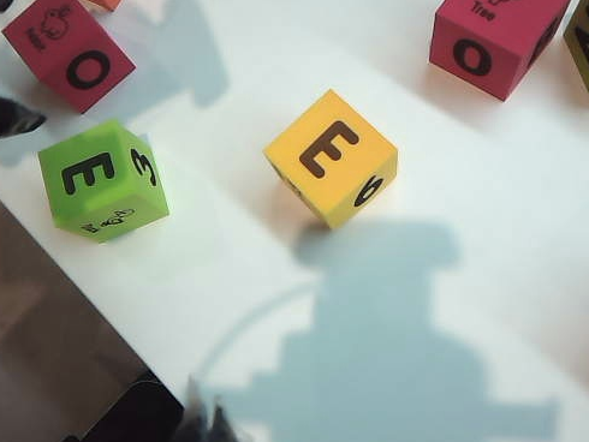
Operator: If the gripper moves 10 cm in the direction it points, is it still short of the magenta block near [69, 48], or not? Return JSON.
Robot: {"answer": true}
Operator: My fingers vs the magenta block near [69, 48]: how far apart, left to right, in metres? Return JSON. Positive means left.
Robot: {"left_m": 0.114}
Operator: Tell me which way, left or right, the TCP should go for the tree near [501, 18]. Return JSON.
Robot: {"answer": "right"}
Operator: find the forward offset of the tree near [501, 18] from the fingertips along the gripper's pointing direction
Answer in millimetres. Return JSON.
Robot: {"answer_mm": 227}
